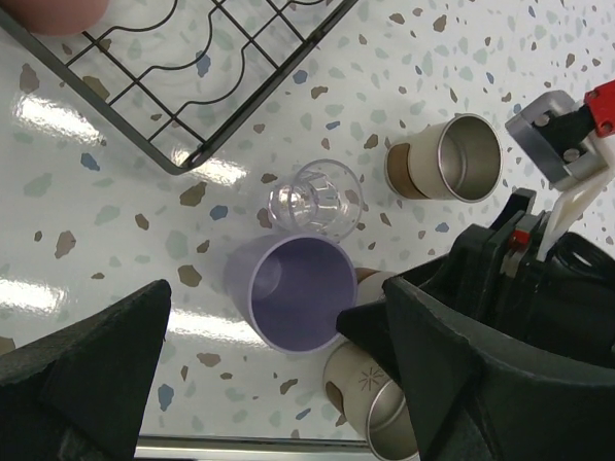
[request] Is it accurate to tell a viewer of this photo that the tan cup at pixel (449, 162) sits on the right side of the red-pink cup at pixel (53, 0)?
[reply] yes
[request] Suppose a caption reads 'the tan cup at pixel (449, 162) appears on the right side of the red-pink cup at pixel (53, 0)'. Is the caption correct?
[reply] yes
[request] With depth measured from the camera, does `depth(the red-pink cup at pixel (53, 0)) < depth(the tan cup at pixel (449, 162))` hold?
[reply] yes
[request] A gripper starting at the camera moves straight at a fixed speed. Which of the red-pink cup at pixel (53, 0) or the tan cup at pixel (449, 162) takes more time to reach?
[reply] the tan cup
